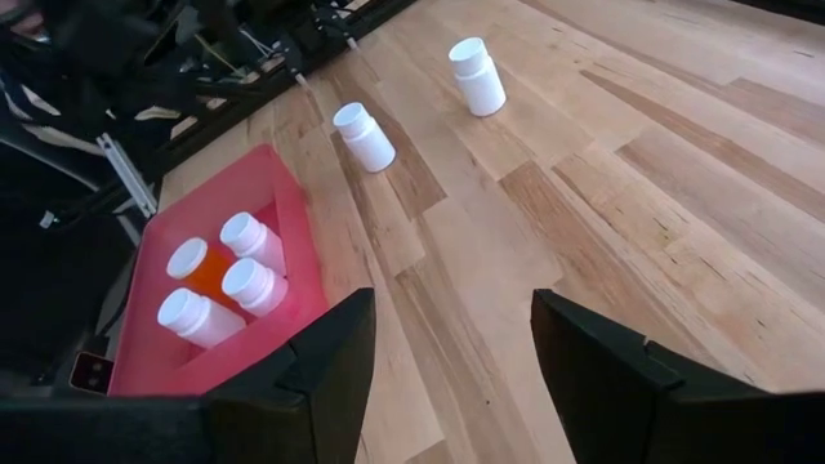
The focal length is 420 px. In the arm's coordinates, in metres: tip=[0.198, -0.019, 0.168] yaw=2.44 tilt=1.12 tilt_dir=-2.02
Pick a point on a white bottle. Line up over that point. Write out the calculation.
White bottle: at (194, 316)
Going straight down, the gripper lands at: (588, 453)
Offset right in the image ~ -0.292 m
Offset up in the image ~ 0.122 m
Image right, in the arm's axes = (cos(yaw), sin(yaw)) = (cos(2.44), sin(2.44)) = (-0.764, 0.645)
Image up, in the arm's axes = (-sin(yaw), cos(yaw)) = (-0.645, -0.764)
Move = offset right * image right + offset up * image up = -0.292 * (-0.764, 0.645) + 0.122 * (-0.645, -0.764) = (0.144, -0.282) m
Goal = tip + move = (0.198, -0.019) + (0.144, -0.282) = (0.342, -0.301) m
Distance to move = sqrt(0.144**2 + (-0.282)**2) = 0.317 m
Lined up before the move (within 0.02 m)? 0.317 >= 0.02, so no
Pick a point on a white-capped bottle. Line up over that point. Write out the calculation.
White-capped bottle: at (250, 239)
Going straight down, the gripper lands at: (588, 453)
Offset right in the image ~ -0.248 m
Offset up in the image ~ 0.195 m
Image right, in the arm's axes = (cos(yaw), sin(yaw)) = (cos(2.44), sin(2.44)) = (-0.764, 0.645)
Image up, in the arm's axes = (-sin(yaw), cos(yaw)) = (-0.645, -0.764)
Move = offset right * image right + offset up * image up = -0.248 * (-0.764, 0.645) + 0.195 * (-0.645, -0.764) = (0.064, -0.309) m
Goal = tip + move = (0.198, -0.019) + (0.064, -0.309) = (0.262, -0.328) m
Distance to move = sqrt(0.064**2 + (-0.309)**2) = 0.316 m
Lined up before the move (within 0.02 m)? 0.316 >= 0.02, so no
